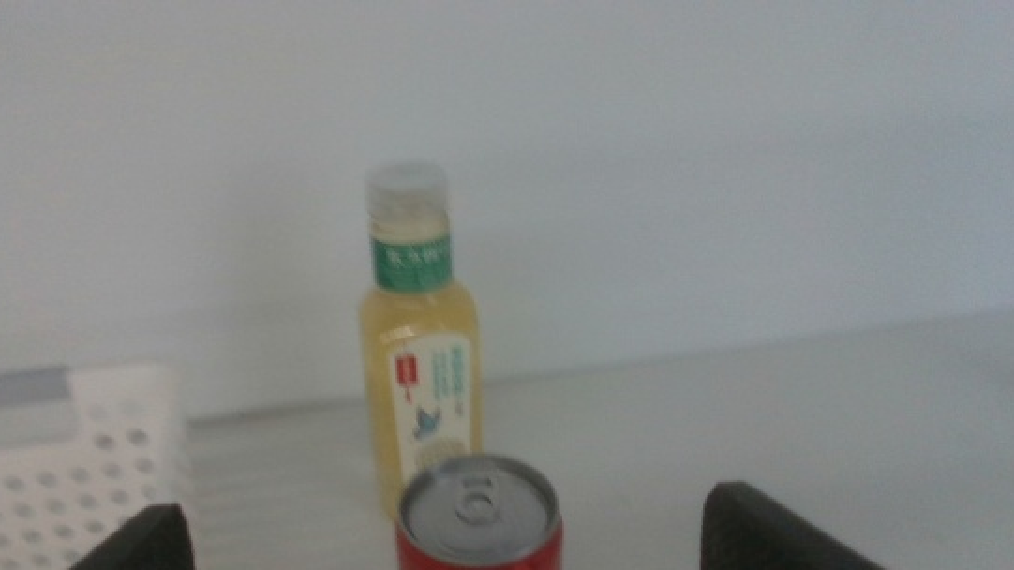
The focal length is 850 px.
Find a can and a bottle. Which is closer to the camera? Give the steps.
Can: pixel (482, 524), depth ~ 28.3 cm
Bottle: pixel (418, 325), depth ~ 42.9 cm
Depths: 28.3 < 42.9
Closer: can
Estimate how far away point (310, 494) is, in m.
0.53
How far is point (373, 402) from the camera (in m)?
0.46
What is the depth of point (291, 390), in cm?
61.6
